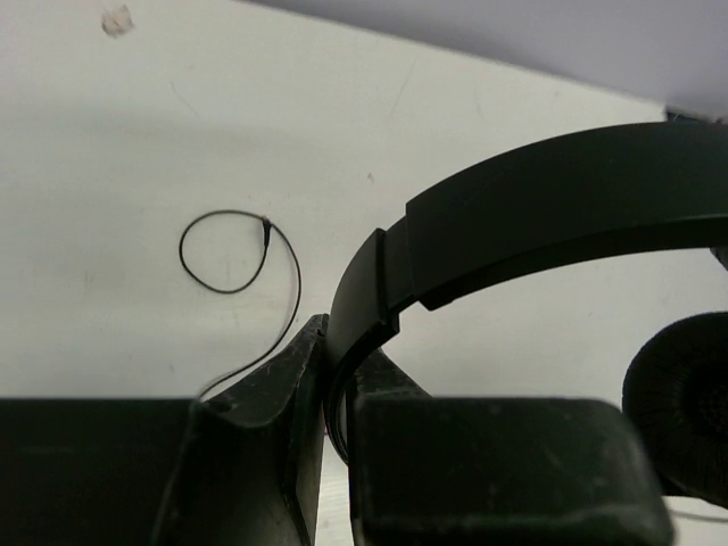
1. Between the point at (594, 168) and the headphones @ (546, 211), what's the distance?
1.1 cm
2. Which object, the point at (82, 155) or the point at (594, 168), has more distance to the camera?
the point at (82, 155)
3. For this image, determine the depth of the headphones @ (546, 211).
6.8 cm
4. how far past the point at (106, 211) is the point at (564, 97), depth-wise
20.3 cm
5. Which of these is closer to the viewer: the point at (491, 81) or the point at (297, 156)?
the point at (297, 156)
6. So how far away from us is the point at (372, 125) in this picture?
46.3 cm
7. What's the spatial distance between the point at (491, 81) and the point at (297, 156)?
26.7 cm
